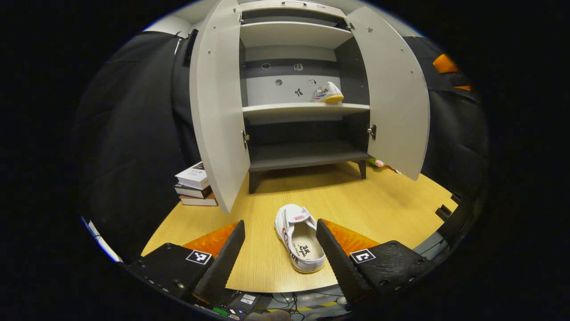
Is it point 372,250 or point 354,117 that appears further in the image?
point 354,117

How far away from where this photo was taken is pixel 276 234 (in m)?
0.306

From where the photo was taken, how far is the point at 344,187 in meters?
0.464

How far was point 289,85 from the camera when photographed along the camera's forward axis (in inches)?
22.81

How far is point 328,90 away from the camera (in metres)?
0.358

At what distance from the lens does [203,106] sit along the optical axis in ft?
0.544

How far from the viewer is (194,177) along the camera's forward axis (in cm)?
42.0

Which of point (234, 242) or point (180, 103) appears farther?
point (180, 103)

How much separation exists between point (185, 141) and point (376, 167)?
110.3cm

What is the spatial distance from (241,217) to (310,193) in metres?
0.235

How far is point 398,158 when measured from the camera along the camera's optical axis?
1.040 ft

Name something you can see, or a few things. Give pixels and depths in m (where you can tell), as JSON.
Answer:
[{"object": "cabinet", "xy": [307, 154], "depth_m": 0.499}, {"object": "table", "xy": [378, 209], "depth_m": 0.332}, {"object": "floor shoe", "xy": [299, 238]}]

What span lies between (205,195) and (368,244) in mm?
485

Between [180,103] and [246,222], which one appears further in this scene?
[180,103]

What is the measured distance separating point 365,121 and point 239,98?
44.4cm

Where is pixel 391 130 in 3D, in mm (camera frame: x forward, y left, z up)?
(330, -327, 109)

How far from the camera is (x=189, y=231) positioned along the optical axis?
307mm

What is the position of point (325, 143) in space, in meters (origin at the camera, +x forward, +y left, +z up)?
(0.589, -0.179, 0.090)
